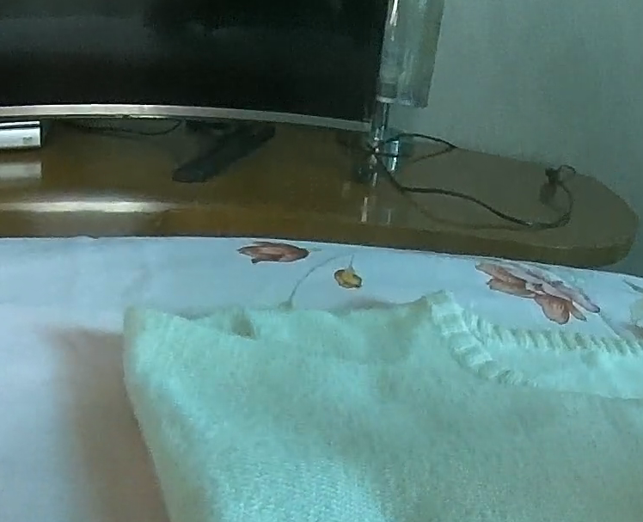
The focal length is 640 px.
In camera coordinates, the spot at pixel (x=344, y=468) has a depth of 17.1cm.
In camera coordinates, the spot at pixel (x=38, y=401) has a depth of 18.1cm.
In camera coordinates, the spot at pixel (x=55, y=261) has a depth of 27.7cm.
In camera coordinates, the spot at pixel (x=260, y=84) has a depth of 75.0cm.
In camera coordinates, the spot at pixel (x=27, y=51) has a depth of 67.4cm.
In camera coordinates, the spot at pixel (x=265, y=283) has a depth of 28.7cm.
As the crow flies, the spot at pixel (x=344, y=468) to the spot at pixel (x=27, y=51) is 68.3cm.
